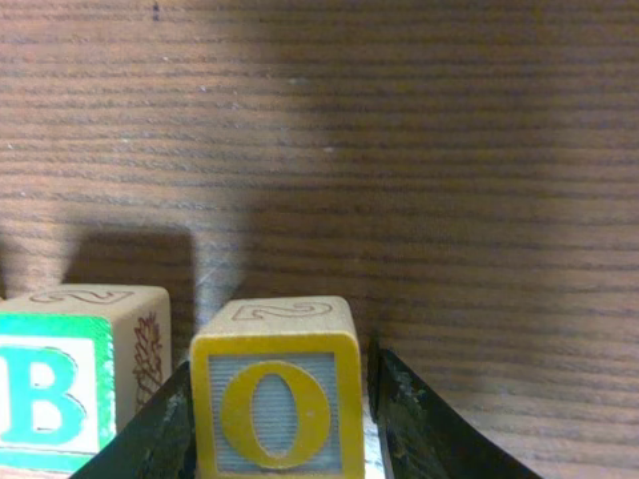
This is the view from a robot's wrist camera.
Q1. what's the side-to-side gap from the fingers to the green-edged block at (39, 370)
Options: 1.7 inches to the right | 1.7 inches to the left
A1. 1.7 inches to the left

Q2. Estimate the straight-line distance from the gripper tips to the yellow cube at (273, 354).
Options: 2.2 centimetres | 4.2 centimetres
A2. 2.2 centimetres

